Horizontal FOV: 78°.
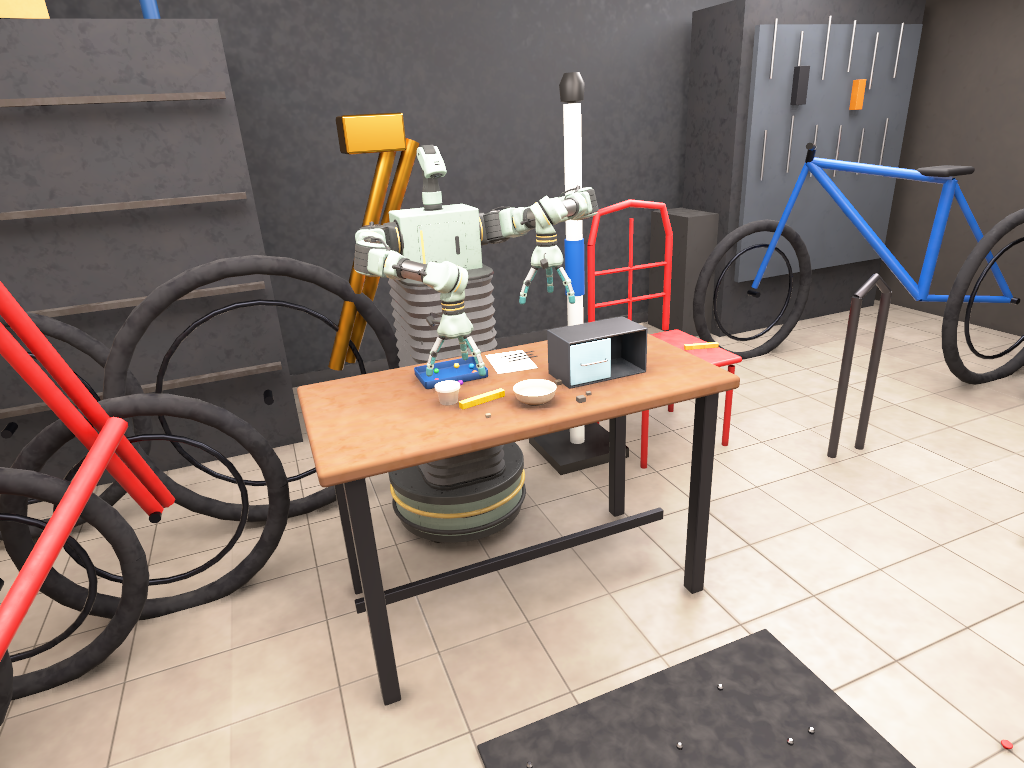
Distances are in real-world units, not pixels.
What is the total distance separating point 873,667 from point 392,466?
1.489 m

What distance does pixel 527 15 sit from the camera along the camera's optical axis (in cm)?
383.9

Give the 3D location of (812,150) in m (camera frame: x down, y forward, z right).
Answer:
(-1.281, 3.456, 1.649)

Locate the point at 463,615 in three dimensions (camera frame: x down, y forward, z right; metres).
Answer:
(0.766, 2.083, -0.160)

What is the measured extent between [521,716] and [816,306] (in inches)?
160.80

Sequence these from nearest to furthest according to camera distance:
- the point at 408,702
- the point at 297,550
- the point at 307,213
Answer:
the point at 408,702 < the point at 297,550 < the point at 307,213

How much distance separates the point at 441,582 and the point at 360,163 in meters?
2.702

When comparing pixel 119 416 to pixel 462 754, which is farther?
pixel 119 416

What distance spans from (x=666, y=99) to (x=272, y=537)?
12.565ft

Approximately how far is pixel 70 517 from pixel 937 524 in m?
2.866

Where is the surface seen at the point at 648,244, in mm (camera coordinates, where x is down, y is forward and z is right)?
(-1045, 4716, 1022)

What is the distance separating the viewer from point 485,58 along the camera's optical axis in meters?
3.831

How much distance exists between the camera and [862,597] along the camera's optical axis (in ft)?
6.764

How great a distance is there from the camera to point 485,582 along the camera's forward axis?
222.7 cm

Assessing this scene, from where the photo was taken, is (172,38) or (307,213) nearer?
(172,38)

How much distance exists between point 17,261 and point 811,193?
449.5 cm

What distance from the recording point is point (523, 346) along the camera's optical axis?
2.173 meters

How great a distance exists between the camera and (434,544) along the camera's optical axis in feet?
8.022

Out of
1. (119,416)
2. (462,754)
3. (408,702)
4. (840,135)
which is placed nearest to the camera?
(462,754)

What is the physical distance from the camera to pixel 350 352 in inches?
101.33

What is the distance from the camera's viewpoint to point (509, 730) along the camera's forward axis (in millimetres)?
1680

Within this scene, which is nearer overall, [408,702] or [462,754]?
[462,754]

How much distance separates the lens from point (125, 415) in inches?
74.88
